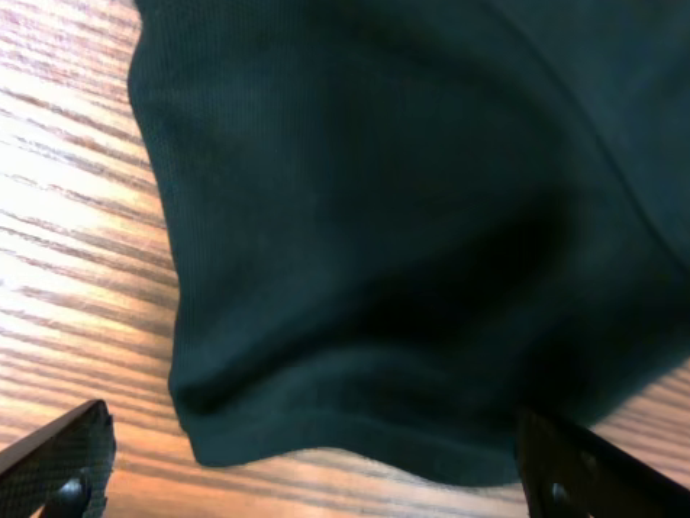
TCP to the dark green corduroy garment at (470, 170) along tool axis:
5.1 centimetres.
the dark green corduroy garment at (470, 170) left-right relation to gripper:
Right.
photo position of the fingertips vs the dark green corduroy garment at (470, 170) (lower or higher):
Lower.
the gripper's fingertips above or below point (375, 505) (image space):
Above.
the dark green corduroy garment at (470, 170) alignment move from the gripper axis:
Right 4.1 centimetres / up 3.8 centimetres.
